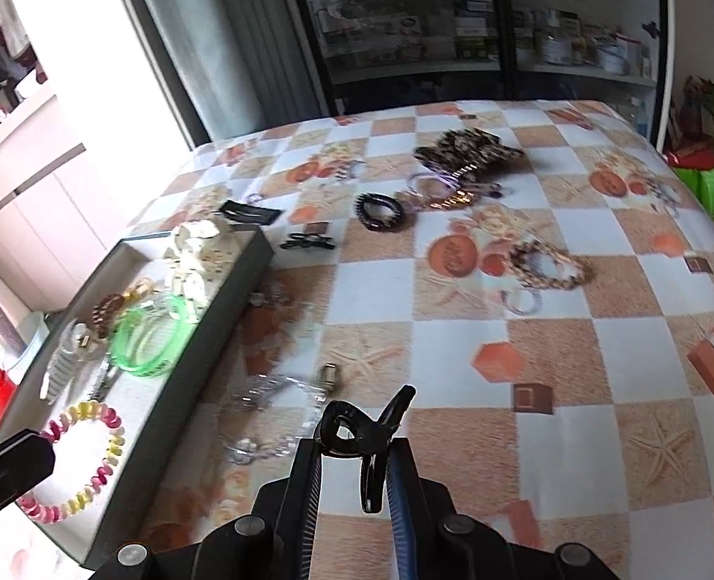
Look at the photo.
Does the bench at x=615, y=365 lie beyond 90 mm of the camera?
Yes
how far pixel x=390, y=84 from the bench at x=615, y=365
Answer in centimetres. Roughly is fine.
It comes to 92 cm.
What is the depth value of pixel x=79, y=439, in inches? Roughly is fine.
9 in from the camera.
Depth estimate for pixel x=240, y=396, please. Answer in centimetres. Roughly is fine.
Roughly 25 cm.
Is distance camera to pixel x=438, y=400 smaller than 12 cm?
No
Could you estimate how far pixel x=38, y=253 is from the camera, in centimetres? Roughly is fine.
110 cm, roughly.
